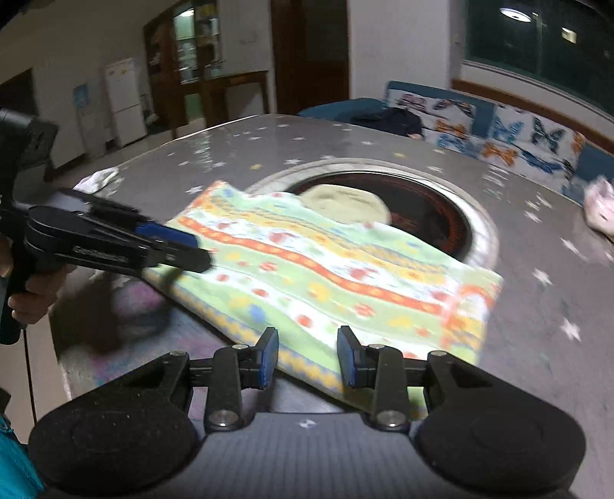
more remote of the spot at pixel (x=217, y=388) and the small white cloth seen at (x=96, y=180):
The small white cloth seen at (x=96, y=180)
closest between the spot at pixel (x=93, y=96) and the spot at pixel (x=528, y=146):
The spot at pixel (x=528, y=146)
shallower of the spot at pixel (x=379, y=65) and the spot at pixel (x=290, y=40):
The spot at pixel (x=379, y=65)
estimated depth of the spot at pixel (x=162, y=160):
52.3 cm
the spot at pixel (x=298, y=408) observed depth:
15.2 cm
